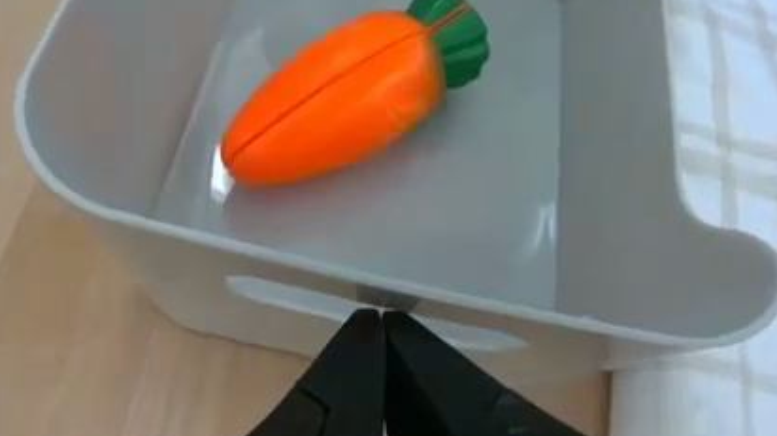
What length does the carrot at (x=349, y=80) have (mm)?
92 mm

